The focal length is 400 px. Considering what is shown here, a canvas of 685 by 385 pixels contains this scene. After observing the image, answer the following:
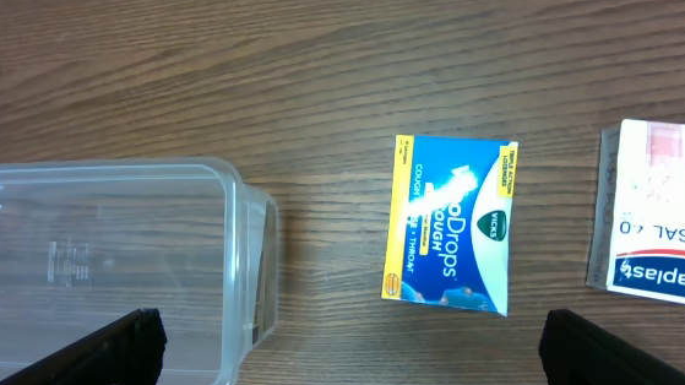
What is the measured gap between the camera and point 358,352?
0.969 feet

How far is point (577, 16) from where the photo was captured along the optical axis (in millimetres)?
288

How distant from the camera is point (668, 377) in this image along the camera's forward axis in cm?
6.1

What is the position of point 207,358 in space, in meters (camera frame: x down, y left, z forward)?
(0.131, 0.106, 0.316)

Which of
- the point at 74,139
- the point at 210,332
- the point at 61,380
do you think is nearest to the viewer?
the point at 61,380

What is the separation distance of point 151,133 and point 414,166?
230 millimetres

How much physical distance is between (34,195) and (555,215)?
43.7 centimetres

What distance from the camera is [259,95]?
329 millimetres

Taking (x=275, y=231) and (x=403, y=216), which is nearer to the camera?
(x=403, y=216)

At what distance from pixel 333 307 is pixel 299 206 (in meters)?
0.081

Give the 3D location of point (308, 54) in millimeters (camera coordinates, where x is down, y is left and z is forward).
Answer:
(-113, 28, 325)

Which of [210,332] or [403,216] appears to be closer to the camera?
[403,216]

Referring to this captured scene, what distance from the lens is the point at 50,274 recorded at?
349 millimetres

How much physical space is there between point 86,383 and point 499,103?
0.293 meters

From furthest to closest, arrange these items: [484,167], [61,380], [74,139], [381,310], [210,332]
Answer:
[74,139], [210,332], [381,310], [484,167], [61,380]

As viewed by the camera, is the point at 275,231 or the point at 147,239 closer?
the point at 275,231

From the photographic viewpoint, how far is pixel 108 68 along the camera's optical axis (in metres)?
0.359

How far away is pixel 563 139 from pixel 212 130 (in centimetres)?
27.3

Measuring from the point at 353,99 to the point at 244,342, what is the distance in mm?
192

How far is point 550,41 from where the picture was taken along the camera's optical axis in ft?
0.952

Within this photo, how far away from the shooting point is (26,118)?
370mm

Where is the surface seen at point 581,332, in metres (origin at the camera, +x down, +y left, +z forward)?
(0.028, -0.047, 0.078)

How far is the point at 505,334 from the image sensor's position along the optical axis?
0.278 m
